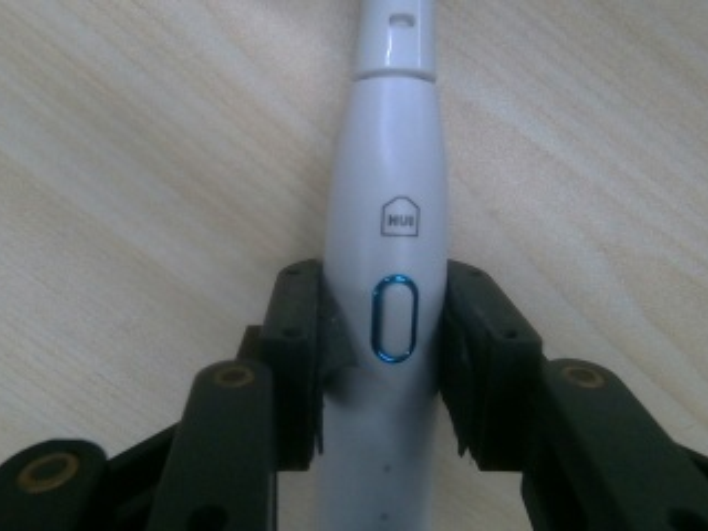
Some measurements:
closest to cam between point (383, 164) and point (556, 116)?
point (383, 164)
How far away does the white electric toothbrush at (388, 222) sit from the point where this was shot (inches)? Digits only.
3.2
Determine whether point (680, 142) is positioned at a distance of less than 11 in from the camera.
Yes.
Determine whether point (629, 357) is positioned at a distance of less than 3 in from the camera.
No.
